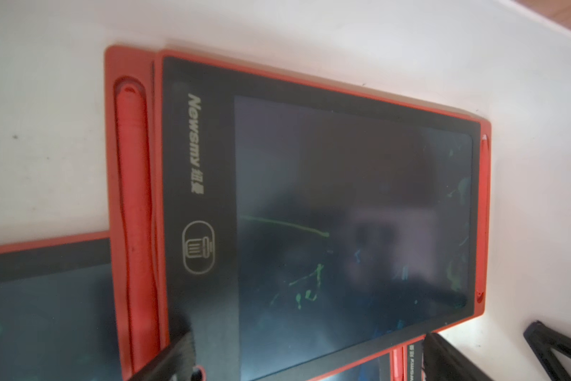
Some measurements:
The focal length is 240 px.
- Approach-axis distance from fingertips to the red-framed writing tablet at (338, 222), please.
A: 7.1 centimeters
B: 4.9 centimeters
- B
- How far up or down in the gripper frame must the TCP shift to be aligned with the red-framed writing tablet at (338, 222)?
A: 2.5 centimeters down
B: 2.5 centimeters up
- B
- is the gripper right of the red-framed writing tablet at (338, 222)
A: No
B: Yes
- A
